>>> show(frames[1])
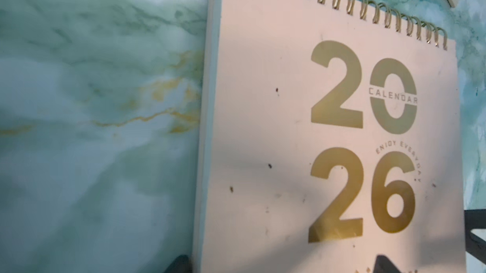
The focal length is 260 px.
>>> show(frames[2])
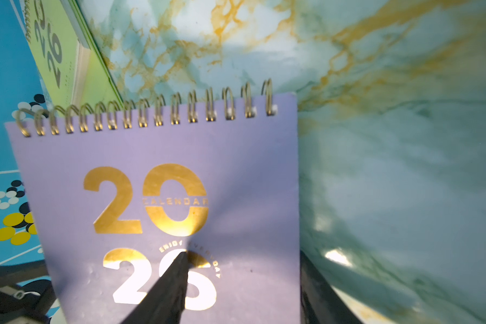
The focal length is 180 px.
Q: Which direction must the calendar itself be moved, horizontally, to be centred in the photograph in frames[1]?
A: left
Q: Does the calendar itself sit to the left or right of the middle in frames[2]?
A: left
